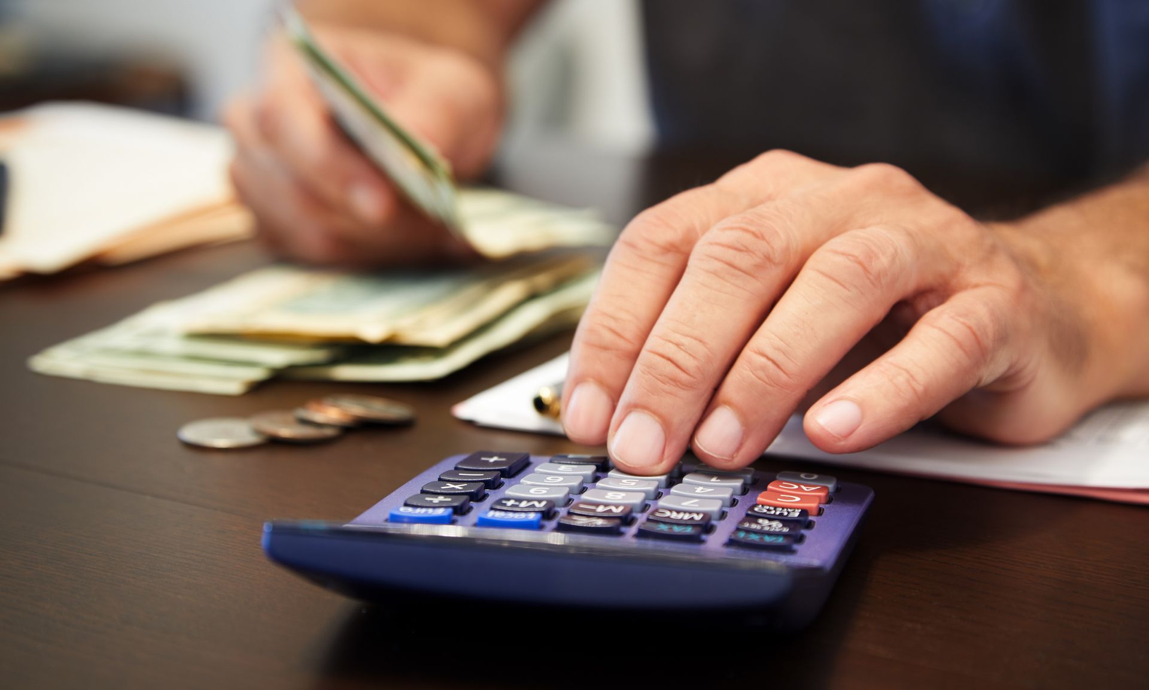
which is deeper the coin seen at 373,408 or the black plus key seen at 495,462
coin
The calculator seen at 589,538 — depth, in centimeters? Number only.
28.2
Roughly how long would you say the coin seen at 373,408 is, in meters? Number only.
0.022
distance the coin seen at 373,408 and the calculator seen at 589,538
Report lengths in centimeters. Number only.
11.2
